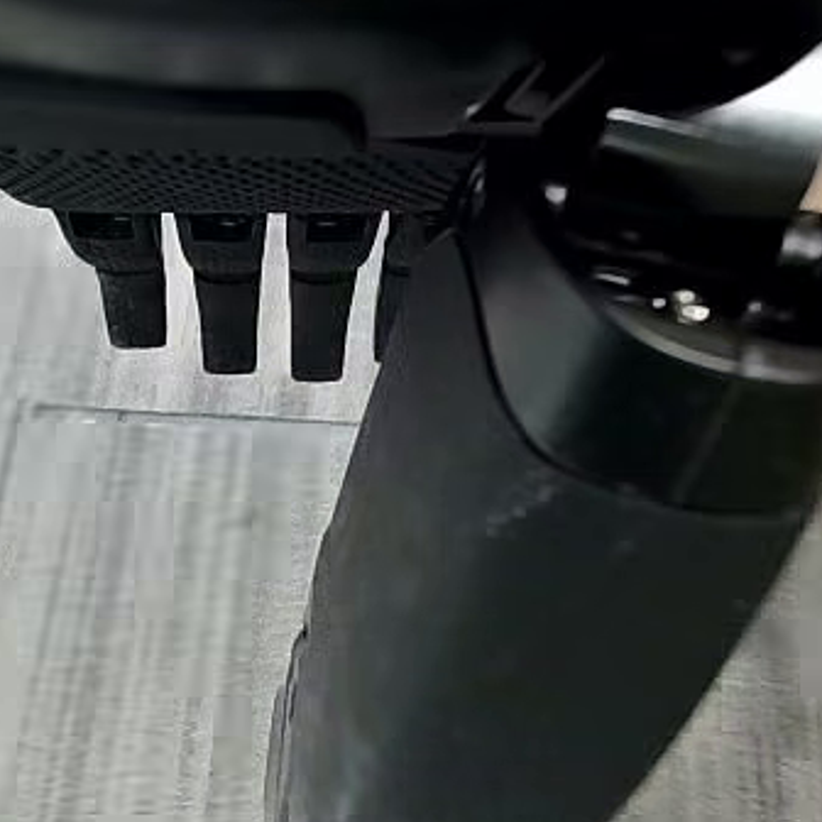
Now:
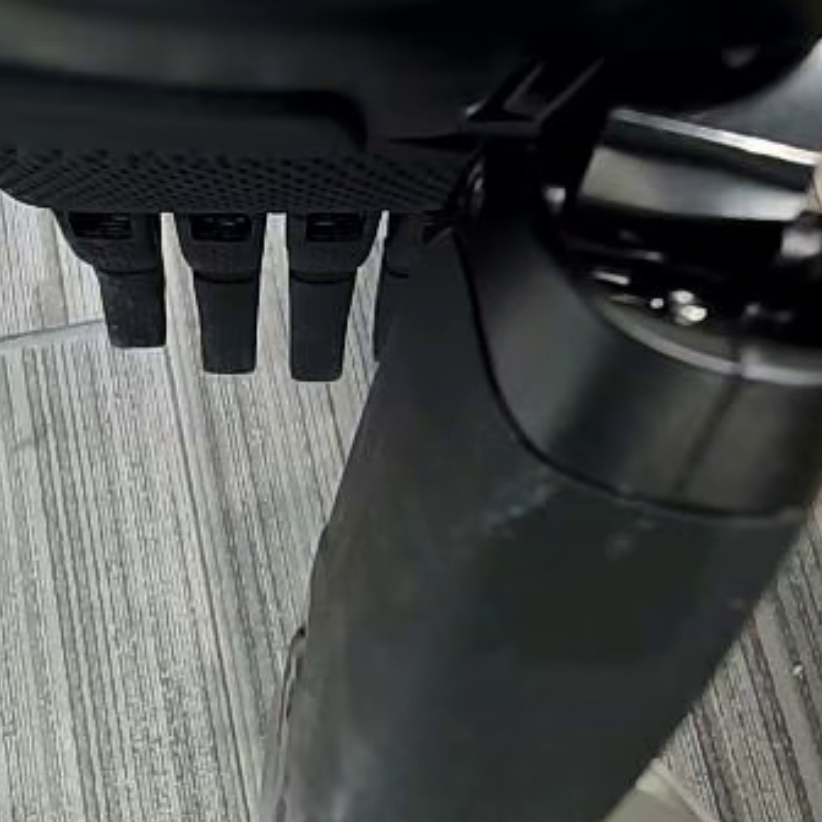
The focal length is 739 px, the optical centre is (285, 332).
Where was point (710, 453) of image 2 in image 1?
on the gripper
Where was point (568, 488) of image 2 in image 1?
on the gripper
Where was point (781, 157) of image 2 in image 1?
moved
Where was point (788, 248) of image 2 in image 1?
on the gripper
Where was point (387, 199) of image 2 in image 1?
on the gripper
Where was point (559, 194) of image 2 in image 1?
on the gripper
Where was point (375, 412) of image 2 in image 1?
on the gripper
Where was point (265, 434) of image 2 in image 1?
hidden
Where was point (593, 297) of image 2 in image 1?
on the gripper
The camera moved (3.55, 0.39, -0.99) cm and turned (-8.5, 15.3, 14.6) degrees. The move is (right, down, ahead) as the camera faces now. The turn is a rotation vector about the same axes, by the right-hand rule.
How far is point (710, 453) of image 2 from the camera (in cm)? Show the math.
Match in image 1: it moves with the camera, so can't triangulate
Estimated depth ≈ 5.1 cm
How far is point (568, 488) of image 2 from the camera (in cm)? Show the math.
Match in image 1: it moves with the camera, so can't triangulate
Estimated depth ≈ 5.5 cm
